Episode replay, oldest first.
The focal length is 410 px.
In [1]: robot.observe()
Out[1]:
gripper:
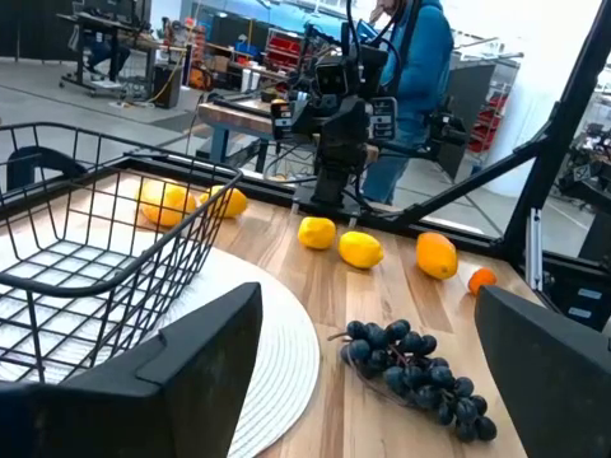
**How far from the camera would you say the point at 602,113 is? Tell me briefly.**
3.933 m or so.

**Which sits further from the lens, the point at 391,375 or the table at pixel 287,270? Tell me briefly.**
I think the table at pixel 287,270.

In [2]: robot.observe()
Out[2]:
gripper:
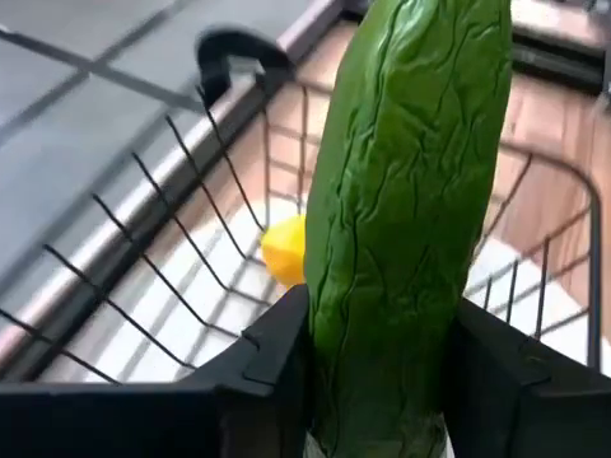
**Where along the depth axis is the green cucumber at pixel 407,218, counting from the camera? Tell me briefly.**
Close to 0.070 m.

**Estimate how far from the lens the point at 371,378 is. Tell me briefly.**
0.080 m.

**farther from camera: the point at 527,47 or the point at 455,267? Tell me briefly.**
Probably the point at 527,47.

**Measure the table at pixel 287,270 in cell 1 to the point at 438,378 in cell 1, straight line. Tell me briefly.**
Close to 0.253 m.

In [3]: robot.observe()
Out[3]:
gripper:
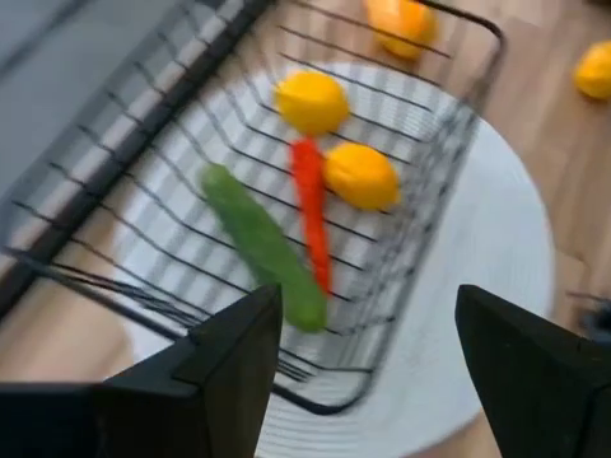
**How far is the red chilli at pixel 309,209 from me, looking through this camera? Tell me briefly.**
That's 0.348 m.

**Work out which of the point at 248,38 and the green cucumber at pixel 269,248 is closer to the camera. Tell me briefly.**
The green cucumber at pixel 269,248, I think.

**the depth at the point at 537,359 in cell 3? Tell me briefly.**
I'd say 0.068 m.

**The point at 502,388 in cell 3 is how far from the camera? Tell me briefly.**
It's about 0.080 m away.

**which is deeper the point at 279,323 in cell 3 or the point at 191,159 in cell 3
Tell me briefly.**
I'd go with the point at 191,159 in cell 3.

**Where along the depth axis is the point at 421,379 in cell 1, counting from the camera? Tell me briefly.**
About 0.334 m.

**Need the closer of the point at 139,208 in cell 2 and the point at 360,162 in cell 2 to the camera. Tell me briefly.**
It's the point at 360,162 in cell 2.

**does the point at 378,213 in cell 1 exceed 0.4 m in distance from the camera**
yes

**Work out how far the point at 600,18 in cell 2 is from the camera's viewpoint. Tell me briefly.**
I'd say 0.494 m.

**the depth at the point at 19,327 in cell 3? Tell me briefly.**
0.342 m or so.

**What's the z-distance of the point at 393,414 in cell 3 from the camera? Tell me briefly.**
I'd say 0.300 m.

